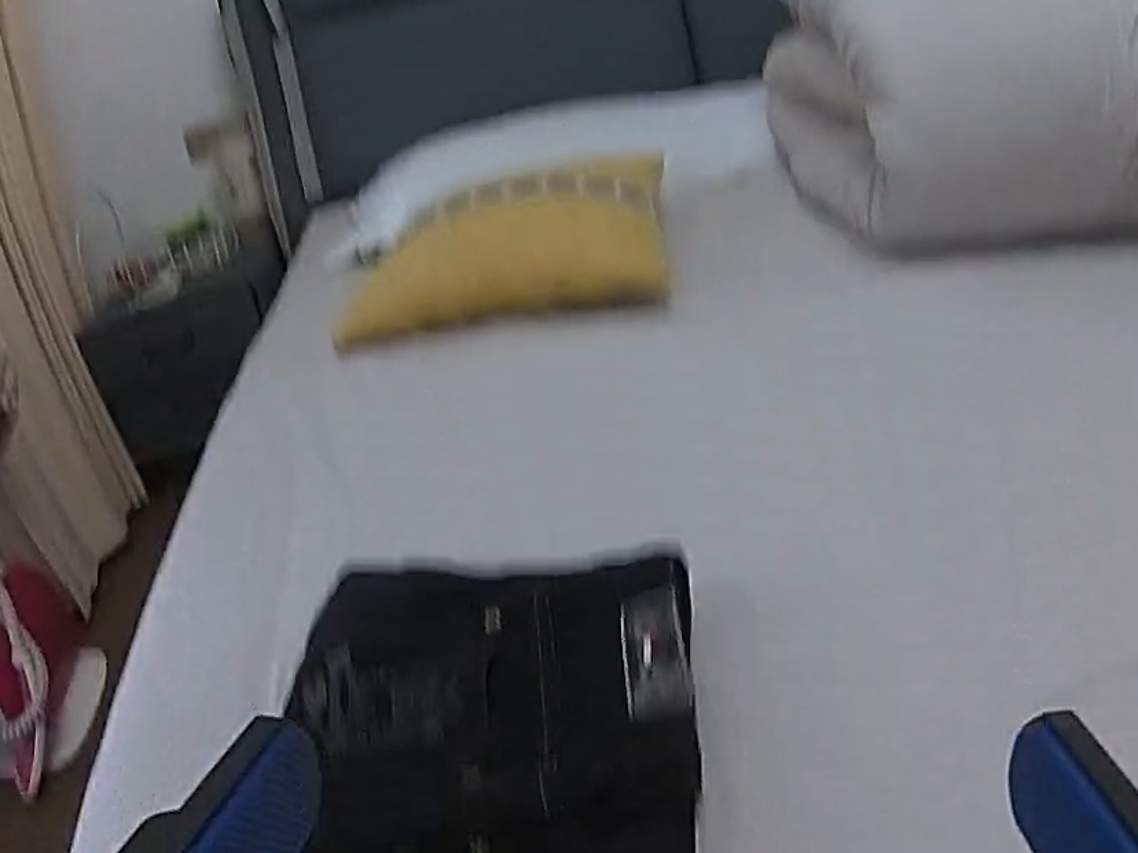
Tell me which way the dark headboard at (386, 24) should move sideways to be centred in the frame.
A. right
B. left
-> A. right
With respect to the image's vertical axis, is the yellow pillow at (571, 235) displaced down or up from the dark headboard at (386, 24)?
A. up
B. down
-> B. down
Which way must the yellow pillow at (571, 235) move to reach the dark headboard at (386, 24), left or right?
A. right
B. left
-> B. left
